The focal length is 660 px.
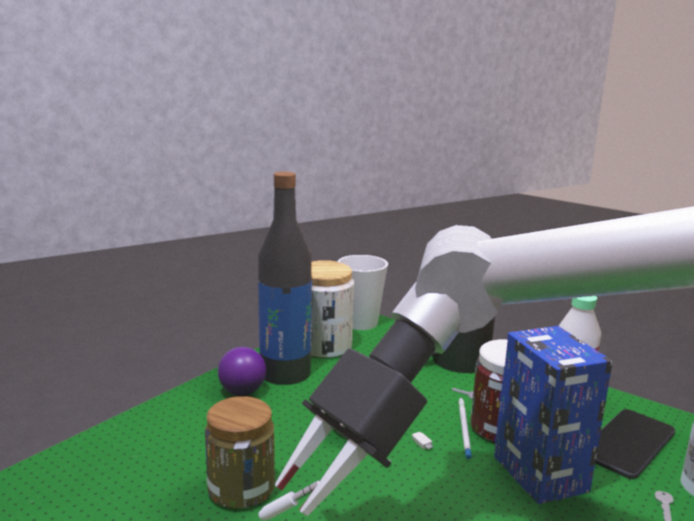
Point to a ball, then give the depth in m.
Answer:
(241, 371), 0.893 m

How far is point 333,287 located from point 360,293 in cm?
12.1

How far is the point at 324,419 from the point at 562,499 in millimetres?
314

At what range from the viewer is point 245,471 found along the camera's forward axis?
68.6cm

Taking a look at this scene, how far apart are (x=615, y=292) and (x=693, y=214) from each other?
0.278 feet

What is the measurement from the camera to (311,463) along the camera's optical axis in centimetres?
78.5

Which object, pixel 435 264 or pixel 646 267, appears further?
pixel 435 264

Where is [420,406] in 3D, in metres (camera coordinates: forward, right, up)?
(0.577, 0.064, -0.127)

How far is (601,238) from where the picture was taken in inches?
20.80

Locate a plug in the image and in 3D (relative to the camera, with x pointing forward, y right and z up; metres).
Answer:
(422, 440), at (0.822, 0.094, -0.223)

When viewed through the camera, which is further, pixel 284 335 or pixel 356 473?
pixel 284 335

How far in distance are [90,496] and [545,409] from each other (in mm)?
497

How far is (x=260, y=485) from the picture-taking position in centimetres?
70.2

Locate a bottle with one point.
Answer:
[284, 291]

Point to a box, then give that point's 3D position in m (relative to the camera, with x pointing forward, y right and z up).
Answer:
(551, 412), at (0.688, 0.212, -0.157)

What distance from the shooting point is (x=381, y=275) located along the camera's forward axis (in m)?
1.116

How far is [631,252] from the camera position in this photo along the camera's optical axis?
51.0 centimetres

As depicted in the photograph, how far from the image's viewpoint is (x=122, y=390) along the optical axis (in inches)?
93.57

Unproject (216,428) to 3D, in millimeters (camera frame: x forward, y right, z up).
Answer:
(679, -134, -172)

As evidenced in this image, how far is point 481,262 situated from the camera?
0.587 m

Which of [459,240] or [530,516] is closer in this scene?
[459,240]
